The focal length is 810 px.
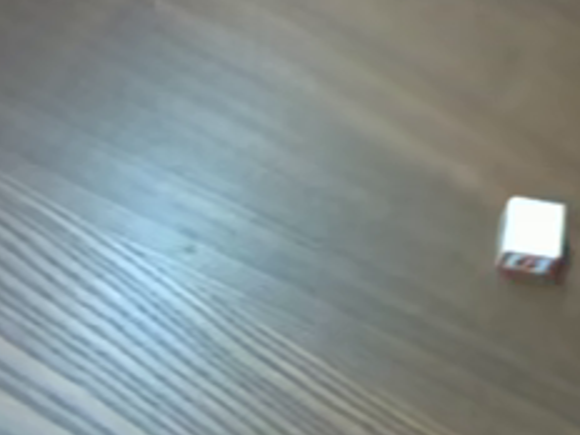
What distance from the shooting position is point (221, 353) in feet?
1.40

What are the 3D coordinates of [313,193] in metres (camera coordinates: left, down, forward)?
(-0.015, -0.012, 0.453)

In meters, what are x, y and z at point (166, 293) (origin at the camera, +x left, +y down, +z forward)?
(0.060, 0.040, 0.439)

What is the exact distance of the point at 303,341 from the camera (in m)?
0.42

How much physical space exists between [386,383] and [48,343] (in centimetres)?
16.8

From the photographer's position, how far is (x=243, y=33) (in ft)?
1.61

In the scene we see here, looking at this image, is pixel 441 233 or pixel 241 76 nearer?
pixel 441 233

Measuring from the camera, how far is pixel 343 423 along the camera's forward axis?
0.41 meters

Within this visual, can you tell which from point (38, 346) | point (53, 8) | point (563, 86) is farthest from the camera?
point (53, 8)

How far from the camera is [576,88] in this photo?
46.6cm

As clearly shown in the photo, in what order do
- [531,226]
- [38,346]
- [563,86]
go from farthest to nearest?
[563,86] > [38,346] > [531,226]

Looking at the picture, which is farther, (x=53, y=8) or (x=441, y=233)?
(x=53, y=8)

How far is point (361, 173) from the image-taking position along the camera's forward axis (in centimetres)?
45.5

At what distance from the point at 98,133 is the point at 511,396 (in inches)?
10.27

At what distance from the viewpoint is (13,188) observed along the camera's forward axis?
466 mm

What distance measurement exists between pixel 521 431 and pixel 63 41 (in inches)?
12.91

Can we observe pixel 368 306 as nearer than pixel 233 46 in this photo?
Yes

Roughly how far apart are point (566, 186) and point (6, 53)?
31.5 centimetres

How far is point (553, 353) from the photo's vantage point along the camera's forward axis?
410 mm

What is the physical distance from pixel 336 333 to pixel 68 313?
13.3cm

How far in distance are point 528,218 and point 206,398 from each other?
0.612 ft

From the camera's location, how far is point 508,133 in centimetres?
45.8

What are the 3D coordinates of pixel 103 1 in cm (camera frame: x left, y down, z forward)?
(9.9, -12.0, 50.4)
